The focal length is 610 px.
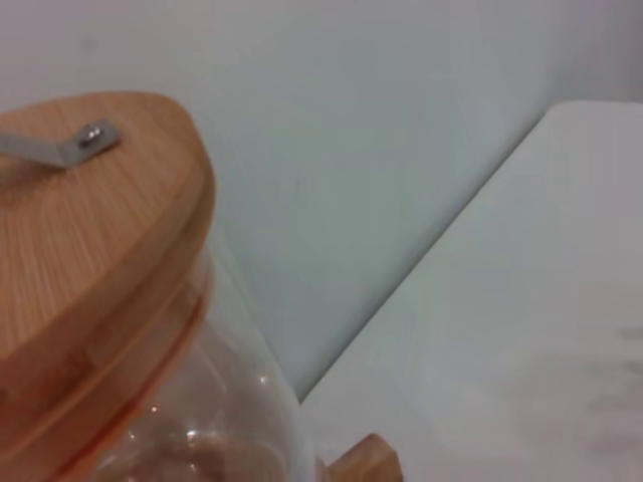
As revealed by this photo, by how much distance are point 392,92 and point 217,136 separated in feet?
0.587

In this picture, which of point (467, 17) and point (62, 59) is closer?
point (62, 59)

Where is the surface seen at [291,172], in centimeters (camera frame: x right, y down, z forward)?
(-1.6, -4.9, 41.5)

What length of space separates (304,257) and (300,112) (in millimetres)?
104

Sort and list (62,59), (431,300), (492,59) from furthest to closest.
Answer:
1. (492,59)
2. (431,300)
3. (62,59)

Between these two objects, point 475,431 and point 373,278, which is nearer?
point 475,431

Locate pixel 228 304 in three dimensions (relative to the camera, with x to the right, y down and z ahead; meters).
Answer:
(-0.056, 0.040, 0.396)

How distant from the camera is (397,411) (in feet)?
1.413

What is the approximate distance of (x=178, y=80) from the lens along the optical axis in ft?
1.092

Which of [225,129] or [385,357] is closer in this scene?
[225,129]

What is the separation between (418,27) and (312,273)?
0.706ft

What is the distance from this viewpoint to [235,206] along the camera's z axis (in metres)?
0.383

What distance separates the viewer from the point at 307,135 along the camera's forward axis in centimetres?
41.9

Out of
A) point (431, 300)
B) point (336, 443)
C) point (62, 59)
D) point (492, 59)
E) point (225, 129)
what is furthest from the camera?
point (492, 59)

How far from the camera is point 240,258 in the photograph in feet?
1.296

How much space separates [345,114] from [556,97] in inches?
15.24

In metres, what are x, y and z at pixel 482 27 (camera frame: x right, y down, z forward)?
(0.153, -0.198, 0.565)

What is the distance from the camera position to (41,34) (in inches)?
11.00

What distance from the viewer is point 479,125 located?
1.966ft

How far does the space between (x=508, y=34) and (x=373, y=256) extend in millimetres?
274

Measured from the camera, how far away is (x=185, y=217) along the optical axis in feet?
0.371

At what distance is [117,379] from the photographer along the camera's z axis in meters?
0.105
